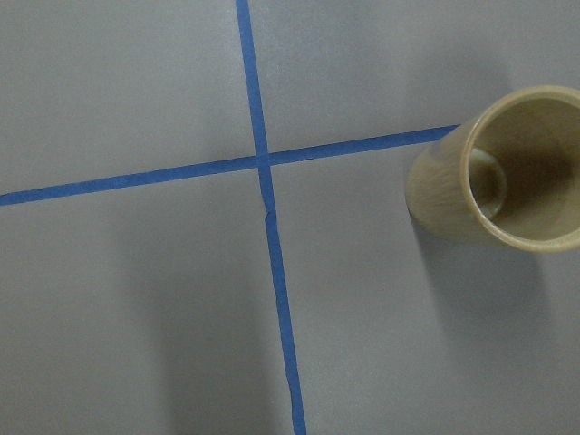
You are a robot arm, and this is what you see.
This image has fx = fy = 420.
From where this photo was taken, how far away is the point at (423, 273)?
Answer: 33.4 cm
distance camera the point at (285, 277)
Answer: 34.0 cm
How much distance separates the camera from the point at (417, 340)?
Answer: 33.4 cm
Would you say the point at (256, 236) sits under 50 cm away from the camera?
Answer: yes
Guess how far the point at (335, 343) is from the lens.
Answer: 33.7 cm
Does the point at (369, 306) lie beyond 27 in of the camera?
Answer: no
